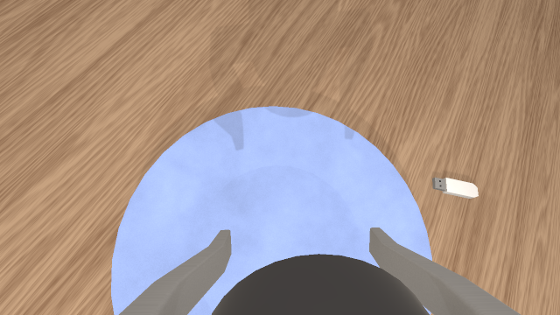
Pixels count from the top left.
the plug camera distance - 28 centimetres
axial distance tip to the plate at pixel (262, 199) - 8 centimetres
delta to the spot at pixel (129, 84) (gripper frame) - left 17 centimetres, up 11 centimetres, forward 13 centimetres
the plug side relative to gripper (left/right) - right
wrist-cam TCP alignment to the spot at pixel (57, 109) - left 23 centimetres, up 8 centimetres
